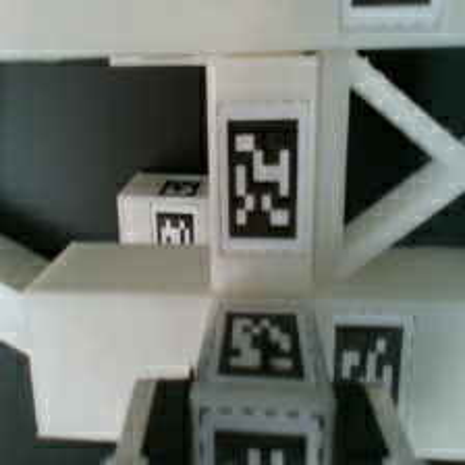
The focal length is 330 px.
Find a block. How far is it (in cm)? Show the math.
Pixel: (262, 393)
Opposite edges: (194, 383), (326, 383)
Span in pixels = 326 − 194 = 132 px
Physical span ≈ 2.7 cm
Depth = focal length × physical span ÷ span in pixels = 330 × 2.7 ÷ 132 = 6.8 cm
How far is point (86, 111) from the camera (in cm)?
19.7
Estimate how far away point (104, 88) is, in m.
0.194
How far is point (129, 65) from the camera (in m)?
0.191
